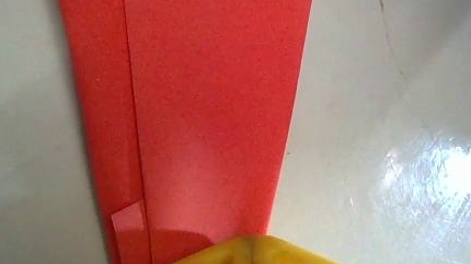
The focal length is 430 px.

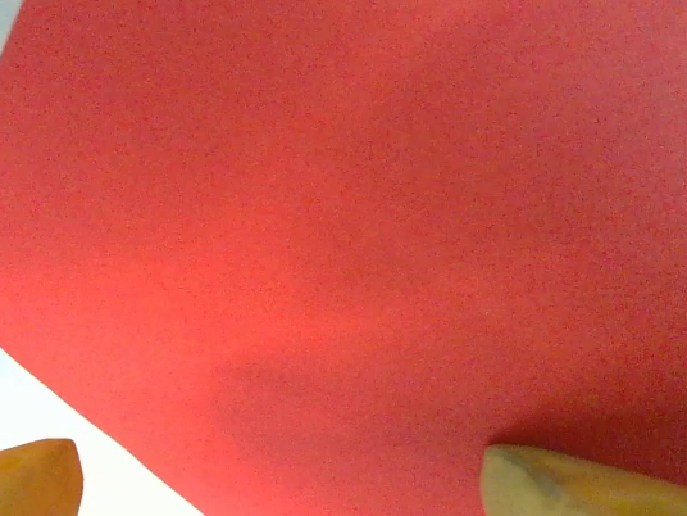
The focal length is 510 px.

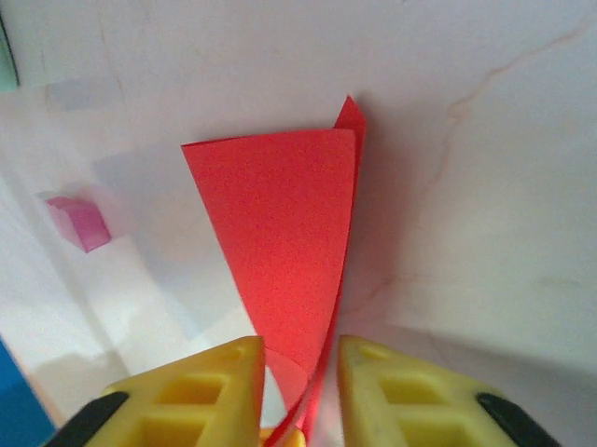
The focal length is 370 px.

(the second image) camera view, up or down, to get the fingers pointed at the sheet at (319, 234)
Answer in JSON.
{"estimate": "up"}
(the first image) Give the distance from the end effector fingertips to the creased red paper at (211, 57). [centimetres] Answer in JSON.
{"estimate_cm": 4.5}
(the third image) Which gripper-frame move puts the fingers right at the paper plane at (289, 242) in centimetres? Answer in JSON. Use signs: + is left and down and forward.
{"left_cm": 0.4, "down_cm": -0.9, "forward_cm": 4.2}
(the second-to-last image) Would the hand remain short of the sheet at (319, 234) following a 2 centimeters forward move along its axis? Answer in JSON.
{"estimate": false}
